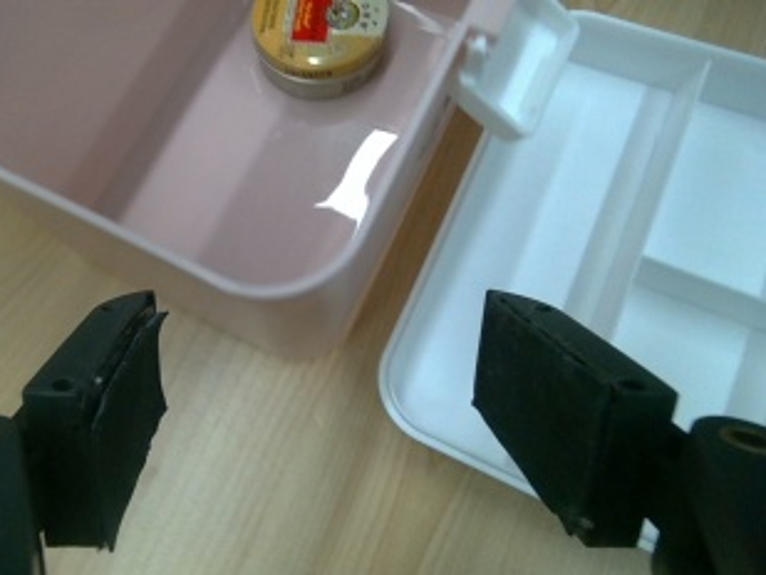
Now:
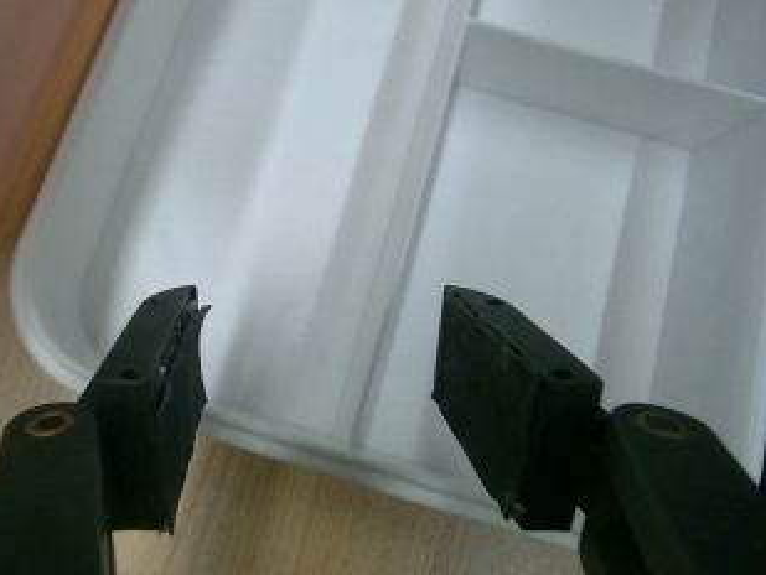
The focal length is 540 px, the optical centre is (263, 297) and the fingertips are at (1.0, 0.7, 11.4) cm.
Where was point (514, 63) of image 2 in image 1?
[671, 281]
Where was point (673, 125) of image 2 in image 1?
out of view
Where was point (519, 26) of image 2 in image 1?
[674, 261]
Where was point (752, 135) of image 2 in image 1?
out of view
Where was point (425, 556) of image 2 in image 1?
[586, 564]
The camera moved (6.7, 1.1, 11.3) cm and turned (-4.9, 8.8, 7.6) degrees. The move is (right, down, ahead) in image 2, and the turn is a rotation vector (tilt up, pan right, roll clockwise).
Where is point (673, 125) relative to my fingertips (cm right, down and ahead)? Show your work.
Same point in image 1: out of view, so can't triangulate
Depth by eye: about 14.8 cm
Right of the camera: about 11.4 cm
Down from the camera: about -4.8 cm
From the fingertips = (right, down, depth) - fingertips = (11.4, -4.8, 14.8) - (1.0, 0.7, 11.4) = (10.4, -5.5, 3.4) cm
Between the fingers? no
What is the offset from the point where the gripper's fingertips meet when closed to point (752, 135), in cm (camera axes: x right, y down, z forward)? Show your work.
Same point in image 1: out of view, so can't triangulate
Depth by eye: about 14.1 cm
Right of the camera = (x - centre x) * depth / focal length = (752 - 263) * 14.1 / 540 = 12.8 cm
Down from the camera = (y - centre y) * depth / focal length = (135 - 297) * 14.1 / 540 = -4.2 cm
From the fingertips = (right, down, depth) - fingertips = (12.8, -4.2, 14.1) - (1.0, 0.7, 11.4) = (11.8, -4.9, 2.7) cm
Between the fingers? no
